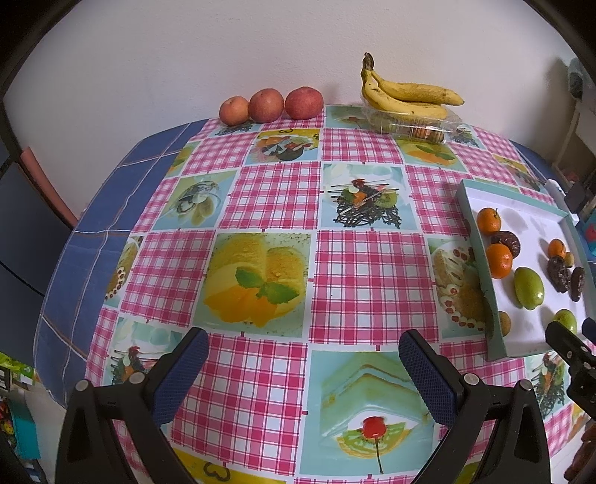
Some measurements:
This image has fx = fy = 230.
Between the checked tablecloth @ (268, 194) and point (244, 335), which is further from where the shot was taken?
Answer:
The checked tablecloth @ (268, 194).
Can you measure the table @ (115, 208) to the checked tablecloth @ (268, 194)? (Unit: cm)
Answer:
33.6 centimetres.
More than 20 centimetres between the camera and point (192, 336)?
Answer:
No.
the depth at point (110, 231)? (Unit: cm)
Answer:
30.4 centimetres.
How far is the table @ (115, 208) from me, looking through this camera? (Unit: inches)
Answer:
13.3 inches.
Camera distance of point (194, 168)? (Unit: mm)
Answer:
348 millimetres.
